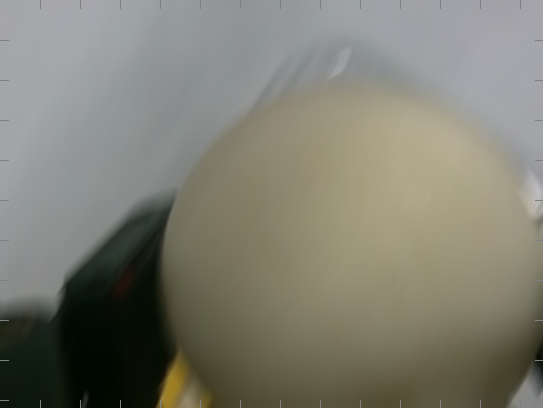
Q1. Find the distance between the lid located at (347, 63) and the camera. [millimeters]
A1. 189 mm.

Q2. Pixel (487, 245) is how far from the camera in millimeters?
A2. 68 mm.

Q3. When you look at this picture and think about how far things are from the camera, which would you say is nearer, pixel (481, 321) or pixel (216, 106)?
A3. Pixel (481, 321).

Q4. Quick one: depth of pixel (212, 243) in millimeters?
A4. 73 mm.

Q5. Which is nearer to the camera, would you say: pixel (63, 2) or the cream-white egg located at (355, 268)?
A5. The cream-white egg located at (355, 268).

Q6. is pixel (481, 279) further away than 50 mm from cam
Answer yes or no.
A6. Yes.

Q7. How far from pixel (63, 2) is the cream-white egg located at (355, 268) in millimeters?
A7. 197 mm.

